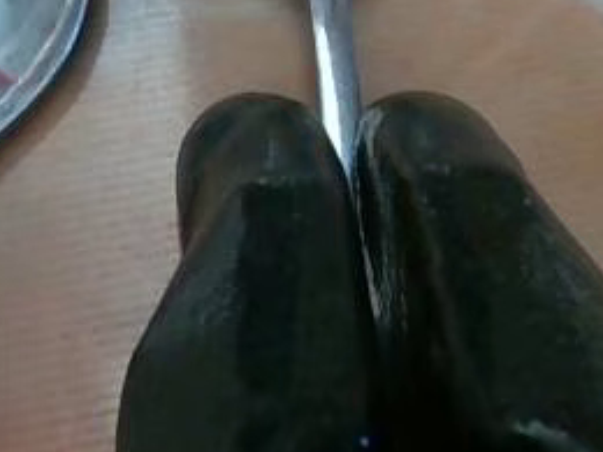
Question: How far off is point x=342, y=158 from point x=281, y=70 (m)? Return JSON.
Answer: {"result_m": 0.014}

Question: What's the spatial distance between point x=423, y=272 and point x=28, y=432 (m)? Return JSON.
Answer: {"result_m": 0.048}

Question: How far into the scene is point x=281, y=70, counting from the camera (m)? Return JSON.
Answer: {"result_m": 0.110}

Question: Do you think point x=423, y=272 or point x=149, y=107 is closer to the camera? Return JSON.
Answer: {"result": "point x=423, y=272"}

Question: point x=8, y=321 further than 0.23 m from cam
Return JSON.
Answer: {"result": false}

